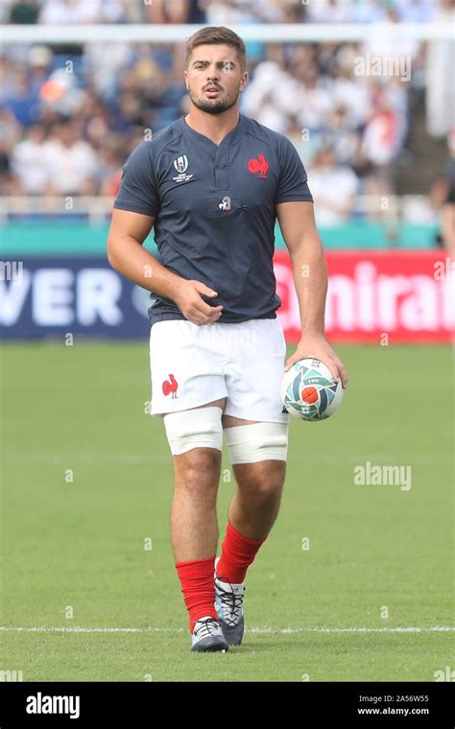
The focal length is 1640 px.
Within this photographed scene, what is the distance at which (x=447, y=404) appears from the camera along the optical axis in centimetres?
1658

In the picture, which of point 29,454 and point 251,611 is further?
point 29,454

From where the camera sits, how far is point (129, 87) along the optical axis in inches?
987

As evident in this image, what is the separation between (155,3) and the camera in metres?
21.0

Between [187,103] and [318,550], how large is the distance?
48.7 ft

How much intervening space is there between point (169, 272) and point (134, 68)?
18992 millimetres

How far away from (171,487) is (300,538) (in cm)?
214

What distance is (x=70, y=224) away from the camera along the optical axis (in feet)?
72.5

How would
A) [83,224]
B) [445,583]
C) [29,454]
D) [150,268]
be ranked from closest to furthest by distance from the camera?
[150,268] → [445,583] → [29,454] → [83,224]

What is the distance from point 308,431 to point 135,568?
6550 millimetres

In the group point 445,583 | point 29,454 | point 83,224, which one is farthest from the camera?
point 83,224

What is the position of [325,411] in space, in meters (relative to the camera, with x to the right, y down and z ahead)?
(0.41, 0.19, 6.84)

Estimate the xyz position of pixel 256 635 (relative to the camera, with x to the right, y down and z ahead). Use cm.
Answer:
(13, 120, 723)

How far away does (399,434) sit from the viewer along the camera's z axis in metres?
14.5

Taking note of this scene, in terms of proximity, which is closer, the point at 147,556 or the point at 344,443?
the point at 147,556

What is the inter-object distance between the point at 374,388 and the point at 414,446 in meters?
4.10

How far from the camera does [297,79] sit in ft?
80.6

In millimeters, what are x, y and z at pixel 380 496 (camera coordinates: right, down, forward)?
(1089, 939, 11641)

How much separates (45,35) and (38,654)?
9495 mm

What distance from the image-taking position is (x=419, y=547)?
31.4ft

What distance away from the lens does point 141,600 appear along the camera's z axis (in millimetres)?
8086

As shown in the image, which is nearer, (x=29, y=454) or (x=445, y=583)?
(x=445, y=583)

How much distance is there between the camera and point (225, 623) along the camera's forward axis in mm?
7027
